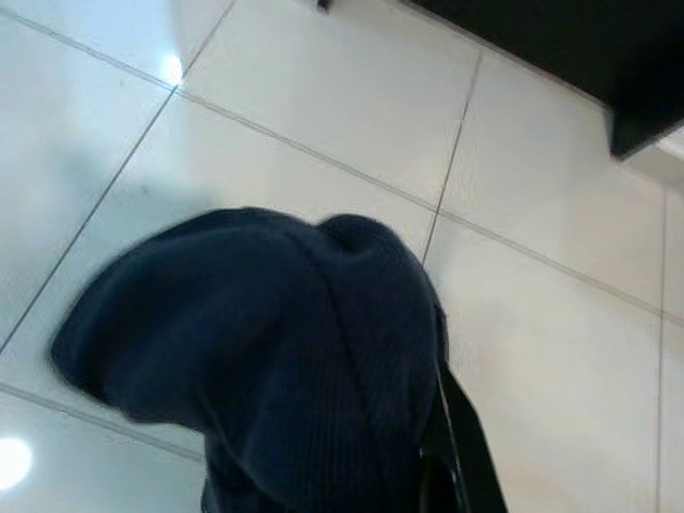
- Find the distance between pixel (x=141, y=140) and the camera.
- about 81.5 centimetres
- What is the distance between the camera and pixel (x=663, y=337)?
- about 102.2 centimetres
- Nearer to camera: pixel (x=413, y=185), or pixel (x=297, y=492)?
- pixel (x=297, y=492)
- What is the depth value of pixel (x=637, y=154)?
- about 110.9 centimetres
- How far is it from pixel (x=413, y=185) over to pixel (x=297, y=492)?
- about 93.1 centimetres
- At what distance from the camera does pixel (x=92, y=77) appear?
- about 82.3 centimetres
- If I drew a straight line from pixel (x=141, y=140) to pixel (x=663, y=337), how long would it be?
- about 121.7 centimetres
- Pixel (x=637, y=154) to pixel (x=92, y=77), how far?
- about 125.9 centimetres
